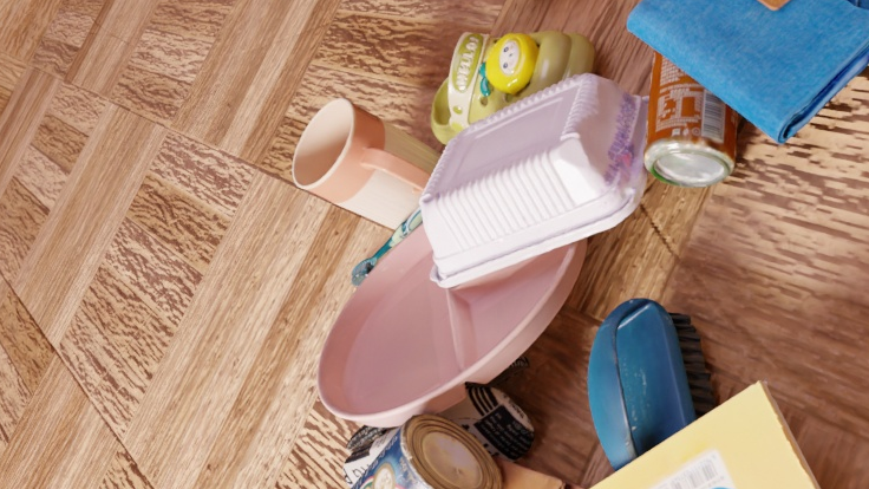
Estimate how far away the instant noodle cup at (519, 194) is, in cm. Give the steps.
Edges: (423, 220), (645, 132)
Physical size ≈ 16.5 cm
Size in the image = sqrt((645 - 423)^2 + (220 - 132)^2) = 239 px
Focal length ≈ 1080 px
Depth = focal length * physical size / size in the image = 1080 * 16.5 / 239 = 74.6 cm
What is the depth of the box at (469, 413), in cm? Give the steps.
Edges: (347, 484), (521, 407)
Physical size ≈ 13.4 cm
Size in the image = sqrt((521 - 347)^2 + (484 - 407)^2) = 190 px
Depth = focal length * physical size / size in the image = 1080 * 13.4 / 190 = 76.2 cm
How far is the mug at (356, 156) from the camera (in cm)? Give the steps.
Edges: (301, 133), (422, 191)
Physical size ≈ 11.2 cm
Size in the image = sqrt((422 - 301)^2 + (191 - 133)^2) = 134 px
Depth = focal length * physical size / size in the image = 1080 * 11.2 / 134 = 90.3 cm
